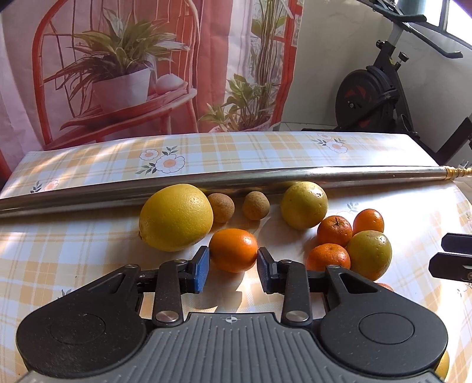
Which side of the exercise bike at (371, 100) do I nudge, right or left, so it ends up farther from the middle of the image?
[A] left
[B] right
[A] left
To carry something from the long metal pipe at (269, 181) over to the exercise bike at (371, 100), which direction in the camera image does the arm travel, left or right?
[A] right
[B] left
[A] right
Reading the scene right to left like a line of text, which comes first, the large lemon at (176, 217) or the long metal pipe at (269, 181)?
[A] the long metal pipe
[B] the large lemon
[A] the long metal pipe
If the true camera distance of the exercise bike at (371, 100) were mistakenly recorded as the distance of the long metal pipe at (269, 181), would the recorded value for the long metal pipe at (269, 181) be too low or too high?
[A] too high
[B] too low
[A] too high
